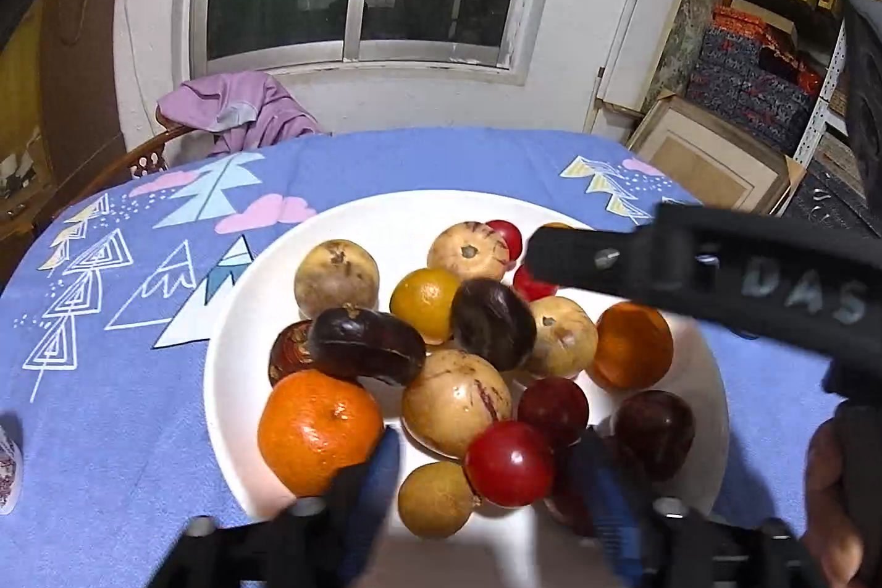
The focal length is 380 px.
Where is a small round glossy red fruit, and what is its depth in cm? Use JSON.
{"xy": [509, 466], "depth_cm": 11.7}
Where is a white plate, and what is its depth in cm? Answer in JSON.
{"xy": [512, 572], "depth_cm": 12.2}
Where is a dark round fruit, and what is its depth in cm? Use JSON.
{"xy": [653, 422], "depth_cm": 14.1}
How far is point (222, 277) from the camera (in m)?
0.210
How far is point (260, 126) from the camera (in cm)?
65.1
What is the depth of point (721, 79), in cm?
96.8
